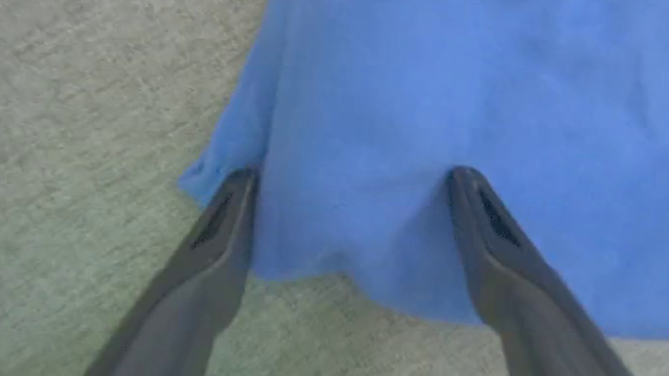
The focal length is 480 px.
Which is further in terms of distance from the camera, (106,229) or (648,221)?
(648,221)

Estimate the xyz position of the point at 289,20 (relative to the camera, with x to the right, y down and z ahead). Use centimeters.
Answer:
(-1.0, -3.7, 10.3)

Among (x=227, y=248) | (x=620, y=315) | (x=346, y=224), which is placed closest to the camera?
(x=227, y=248)

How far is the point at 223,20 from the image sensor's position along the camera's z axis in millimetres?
103

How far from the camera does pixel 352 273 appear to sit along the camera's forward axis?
0.115 meters

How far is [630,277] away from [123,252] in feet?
0.437

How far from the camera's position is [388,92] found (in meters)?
0.106

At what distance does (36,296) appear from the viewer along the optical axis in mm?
106

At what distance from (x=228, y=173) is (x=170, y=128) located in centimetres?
1.6

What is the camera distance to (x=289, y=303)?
0.382 ft

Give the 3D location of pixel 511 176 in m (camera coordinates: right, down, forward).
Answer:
(0.045, -0.003, 0.123)

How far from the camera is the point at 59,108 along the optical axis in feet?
0.330

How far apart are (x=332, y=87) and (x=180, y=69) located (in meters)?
0.033

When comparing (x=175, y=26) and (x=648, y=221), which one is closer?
(x=175, y=26)

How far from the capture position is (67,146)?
10.2 cm

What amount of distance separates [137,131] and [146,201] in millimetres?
16

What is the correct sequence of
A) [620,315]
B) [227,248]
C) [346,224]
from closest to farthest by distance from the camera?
1. [227,248]
2. [346,224]
3. [620,315]

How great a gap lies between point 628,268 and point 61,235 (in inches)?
5.71

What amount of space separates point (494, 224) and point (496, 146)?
31mm

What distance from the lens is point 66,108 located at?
0.331 ft

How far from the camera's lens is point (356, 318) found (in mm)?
120

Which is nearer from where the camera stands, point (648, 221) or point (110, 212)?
point (110, 212)

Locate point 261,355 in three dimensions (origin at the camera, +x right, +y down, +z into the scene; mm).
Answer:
(-17, 40, 117)
